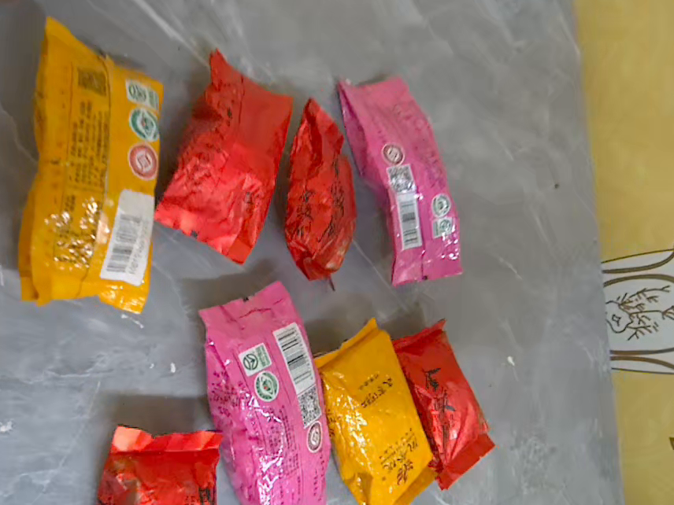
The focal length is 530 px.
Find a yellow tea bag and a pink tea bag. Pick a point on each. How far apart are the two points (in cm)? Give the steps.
Yellow tea bag: pixel (372, 411), depth: about 30.5 cm
Pink tea bag: pixel (398, 159), depth: about 33.9 cm
Gap across the image: about 14.7 cm
Depth gap = 33.9 - 30.5 = 3.4 cm
Straight-line distance = sqrt(gap across the image^2 + depth gap^2) = sqrt(14.7^2 + 3.4^2) = 15.1 cm
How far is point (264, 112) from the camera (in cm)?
29.6
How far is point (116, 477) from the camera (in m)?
0.230
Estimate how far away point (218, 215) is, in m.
0.278
